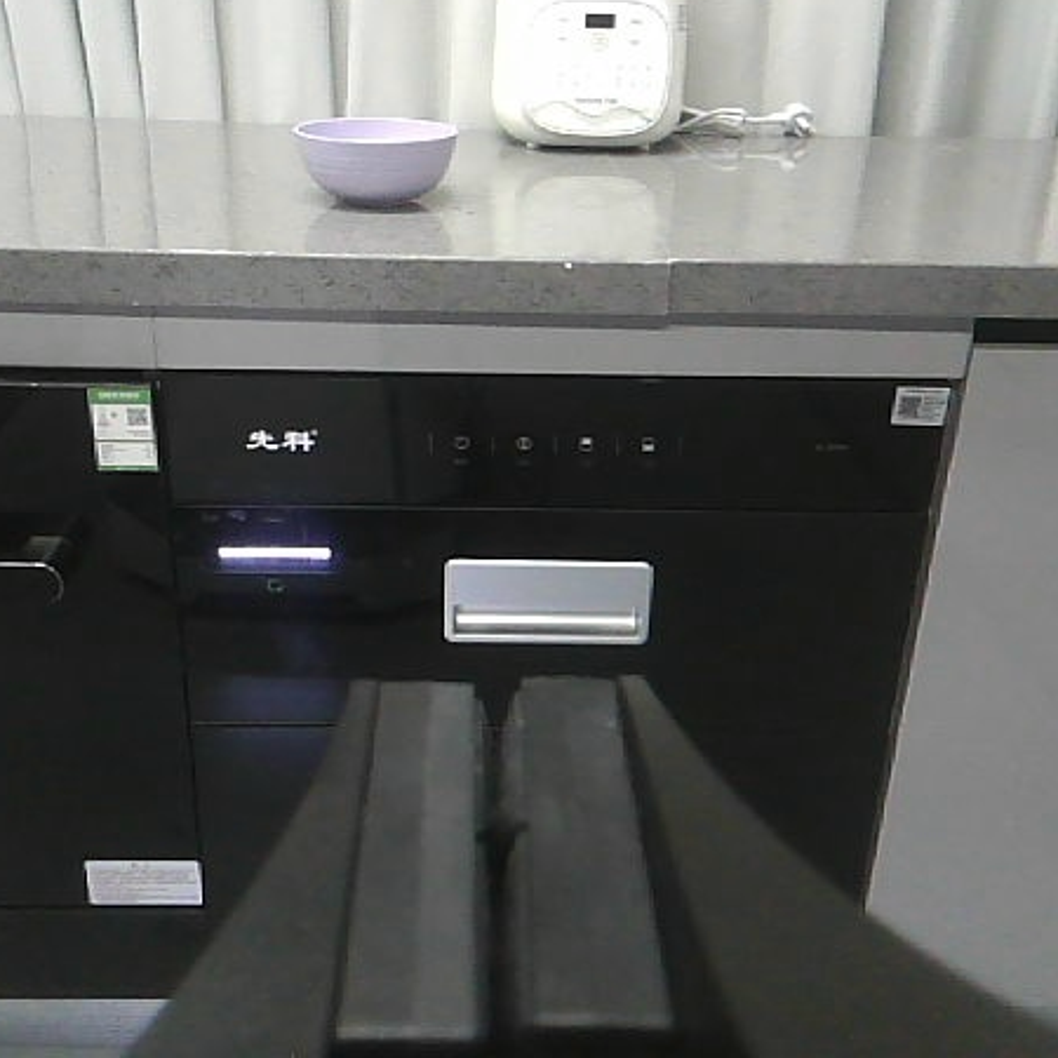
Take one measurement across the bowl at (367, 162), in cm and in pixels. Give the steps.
Actual size: about 11.5 cm
Edge pixels: (304, 162), (447, 162)
Size in the image = 447 - 304 = 143 px
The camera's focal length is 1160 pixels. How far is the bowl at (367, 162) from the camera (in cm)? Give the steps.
Distance from the camera = focal length * actual size / size in the image = 1160 * 11.5 / 143 = 93.3 cm
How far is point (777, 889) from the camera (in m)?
0.078
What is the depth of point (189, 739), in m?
0.976
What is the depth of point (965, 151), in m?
1.287
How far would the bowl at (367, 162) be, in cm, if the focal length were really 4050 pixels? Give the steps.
Distance from the camera = focal length * actual size / size in the image = 4050 * 11.5 / 143 = 325.7 cm
